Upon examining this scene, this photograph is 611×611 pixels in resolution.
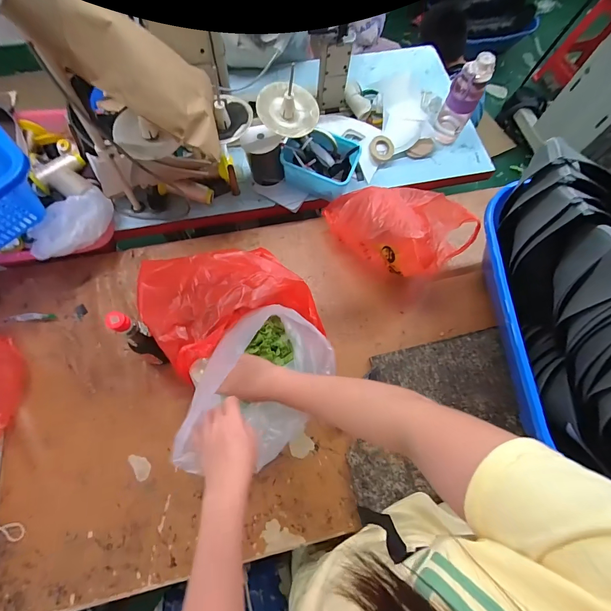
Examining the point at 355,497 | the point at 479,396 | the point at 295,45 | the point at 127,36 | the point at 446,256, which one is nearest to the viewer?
the point at 127,36

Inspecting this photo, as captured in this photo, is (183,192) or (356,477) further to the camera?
(183,192)

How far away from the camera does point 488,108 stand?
77.75 inches

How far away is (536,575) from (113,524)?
0.692 metres

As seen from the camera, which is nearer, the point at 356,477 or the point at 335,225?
the point at 356,477

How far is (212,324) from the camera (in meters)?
0.583

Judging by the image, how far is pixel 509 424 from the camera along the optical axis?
71.0 centimetres

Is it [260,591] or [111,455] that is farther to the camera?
[260,591]

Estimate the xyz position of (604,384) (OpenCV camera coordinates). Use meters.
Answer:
(0.476, 0.126, 0.526)

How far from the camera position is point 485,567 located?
218mm

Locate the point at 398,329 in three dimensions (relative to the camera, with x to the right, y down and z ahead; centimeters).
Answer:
(21.7, 5.5, 76.5)

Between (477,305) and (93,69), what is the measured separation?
84.2 cm

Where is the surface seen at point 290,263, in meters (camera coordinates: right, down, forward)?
(-0.037, -0.104, 0.809)

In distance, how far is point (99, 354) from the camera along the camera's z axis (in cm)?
70.8

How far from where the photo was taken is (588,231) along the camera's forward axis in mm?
562

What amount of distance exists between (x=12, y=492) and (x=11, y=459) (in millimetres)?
59

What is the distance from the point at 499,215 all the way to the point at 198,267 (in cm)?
60.1

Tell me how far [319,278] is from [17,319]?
2.242 feet

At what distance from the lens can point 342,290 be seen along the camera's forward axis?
2.571ft

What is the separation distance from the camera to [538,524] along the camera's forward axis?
0.216 meters

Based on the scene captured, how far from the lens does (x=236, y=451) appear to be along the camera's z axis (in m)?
0.404

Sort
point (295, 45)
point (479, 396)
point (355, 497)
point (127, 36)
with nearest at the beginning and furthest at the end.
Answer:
point (127, 36) → point (355, 497) → point (479, 396) → point (295, 45)

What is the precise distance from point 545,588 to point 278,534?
21.30 inches
